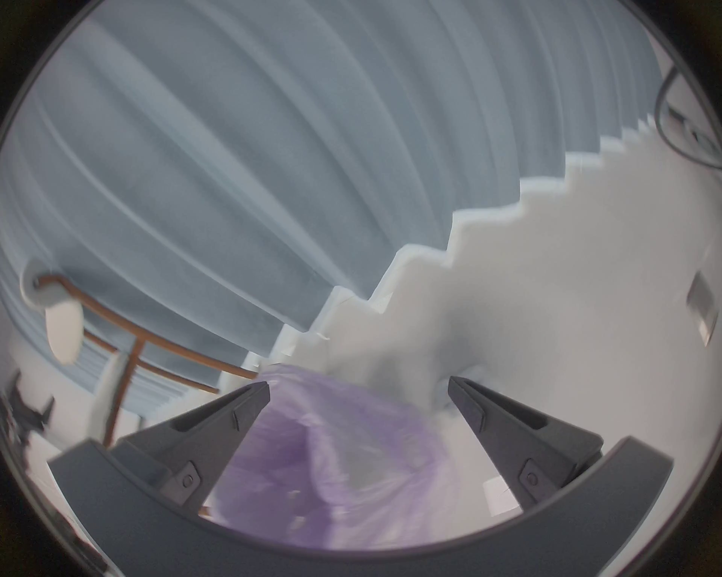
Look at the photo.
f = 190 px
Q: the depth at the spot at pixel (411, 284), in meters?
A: approx. 0.457 m
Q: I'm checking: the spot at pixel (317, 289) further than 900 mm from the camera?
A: no
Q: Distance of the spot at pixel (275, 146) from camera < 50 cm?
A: yes
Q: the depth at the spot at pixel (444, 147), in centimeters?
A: approx. 32.2 cm
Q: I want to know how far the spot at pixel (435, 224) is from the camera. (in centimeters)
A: approx. 36.6 cm
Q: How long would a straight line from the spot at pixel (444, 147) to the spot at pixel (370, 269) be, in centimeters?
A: approx. 30.9 cm
